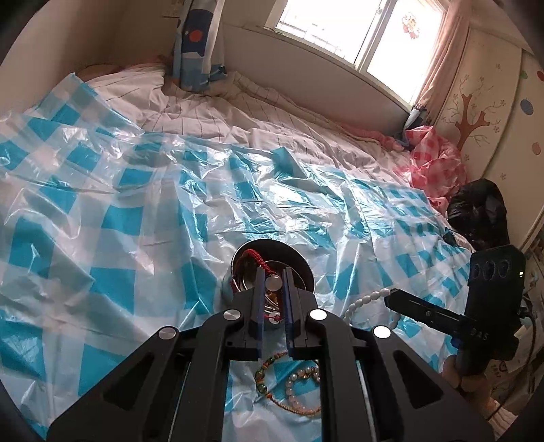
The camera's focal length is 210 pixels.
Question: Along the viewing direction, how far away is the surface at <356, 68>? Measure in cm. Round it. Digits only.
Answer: 103

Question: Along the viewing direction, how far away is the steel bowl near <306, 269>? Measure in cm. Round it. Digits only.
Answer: 24

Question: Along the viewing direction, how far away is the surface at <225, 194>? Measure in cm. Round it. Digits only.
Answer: 36

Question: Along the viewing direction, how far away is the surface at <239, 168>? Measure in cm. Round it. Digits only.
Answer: 46

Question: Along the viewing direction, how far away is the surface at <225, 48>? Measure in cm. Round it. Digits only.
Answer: 72

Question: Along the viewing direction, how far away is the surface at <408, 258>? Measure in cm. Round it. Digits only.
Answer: 39

